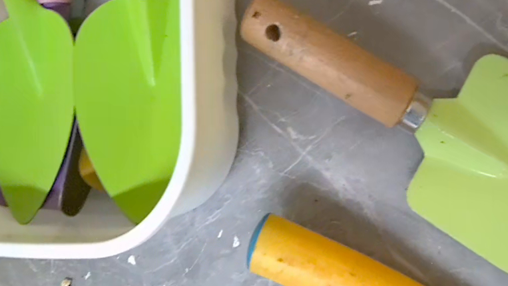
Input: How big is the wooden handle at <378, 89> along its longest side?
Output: About 79 mm
